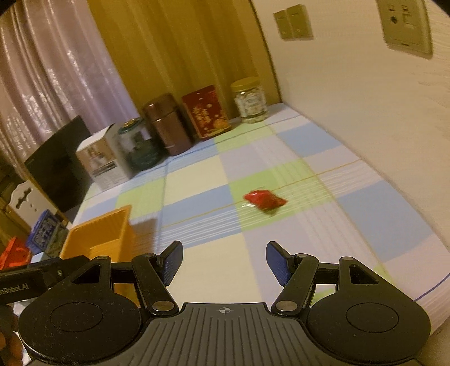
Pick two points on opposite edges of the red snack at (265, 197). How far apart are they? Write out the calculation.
True size ≈ 3.7 cm
Edge pixels: (259, 209), (269, 191)
Size in pixels = √((269 − 259)² + (209 − 191)²) = 21 px
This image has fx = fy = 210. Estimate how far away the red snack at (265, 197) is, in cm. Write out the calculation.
Depth = focal length × true size ÷ size in pixels = 210 × 3.7 ÷ 21 = 37.0 cm
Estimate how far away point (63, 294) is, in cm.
5.0
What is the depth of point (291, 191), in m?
0.39
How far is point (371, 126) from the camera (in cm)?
31.1
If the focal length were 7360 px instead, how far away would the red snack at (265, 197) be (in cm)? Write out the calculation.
Depth = focal length × true size ÷ size in pixels = 7360 × 3.7 ÷ 21 = 1296.8 cm
